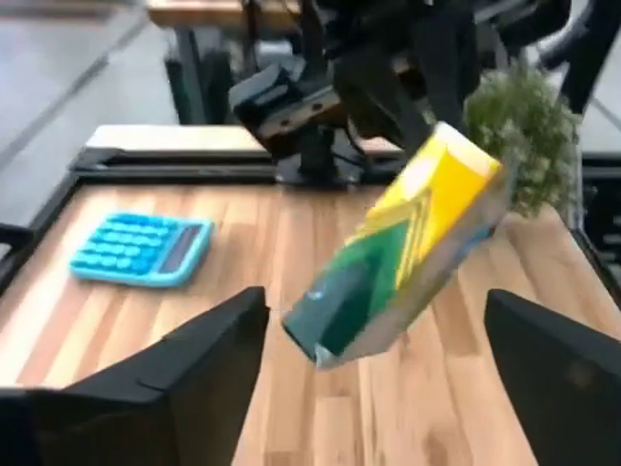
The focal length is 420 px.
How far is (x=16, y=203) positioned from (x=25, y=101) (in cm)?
117.4

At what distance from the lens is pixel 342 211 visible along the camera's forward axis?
61.6 centimetres

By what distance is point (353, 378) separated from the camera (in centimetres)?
41.7

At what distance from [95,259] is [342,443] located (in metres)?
0.356

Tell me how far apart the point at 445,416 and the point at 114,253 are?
41.7 centimetres

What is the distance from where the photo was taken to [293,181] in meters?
0.644

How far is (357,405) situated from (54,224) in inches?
19.12

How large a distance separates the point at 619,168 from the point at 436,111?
0.627 m

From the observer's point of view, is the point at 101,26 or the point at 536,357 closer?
the point at 536,357

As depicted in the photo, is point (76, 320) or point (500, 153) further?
point (76, 320)

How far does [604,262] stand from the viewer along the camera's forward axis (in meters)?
0.522

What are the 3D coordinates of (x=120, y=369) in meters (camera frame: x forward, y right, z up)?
(0.066, -0.029, -0.021)

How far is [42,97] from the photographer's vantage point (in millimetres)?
2937

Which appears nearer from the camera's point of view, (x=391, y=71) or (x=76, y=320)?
(x=391, y=71)

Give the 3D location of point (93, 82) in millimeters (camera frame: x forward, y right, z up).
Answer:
(3109, -1530, 1071)

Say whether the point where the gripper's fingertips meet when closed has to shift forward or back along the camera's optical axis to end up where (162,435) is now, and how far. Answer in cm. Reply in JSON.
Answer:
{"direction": "back", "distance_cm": 5.1}

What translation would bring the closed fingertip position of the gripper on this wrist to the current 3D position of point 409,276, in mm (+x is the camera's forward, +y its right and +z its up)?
(3, 7, 8)

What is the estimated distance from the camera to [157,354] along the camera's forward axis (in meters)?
0.071

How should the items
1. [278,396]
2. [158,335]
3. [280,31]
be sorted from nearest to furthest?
1. [278,396]
2. [158,335]
3. [280,31]

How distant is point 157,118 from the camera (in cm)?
269.5

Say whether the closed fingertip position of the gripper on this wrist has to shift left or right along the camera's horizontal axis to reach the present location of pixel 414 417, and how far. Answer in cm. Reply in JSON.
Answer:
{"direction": "right", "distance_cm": 7.9}

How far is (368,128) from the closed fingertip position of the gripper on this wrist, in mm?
158

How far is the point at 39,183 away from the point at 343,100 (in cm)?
242.1

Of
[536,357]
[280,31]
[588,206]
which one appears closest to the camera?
[536,357]

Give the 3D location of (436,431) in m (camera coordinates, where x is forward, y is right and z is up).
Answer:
(0.373, 0.116, -0.183)

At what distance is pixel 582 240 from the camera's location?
1.820 ft

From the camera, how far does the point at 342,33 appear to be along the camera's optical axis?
0.219 metres
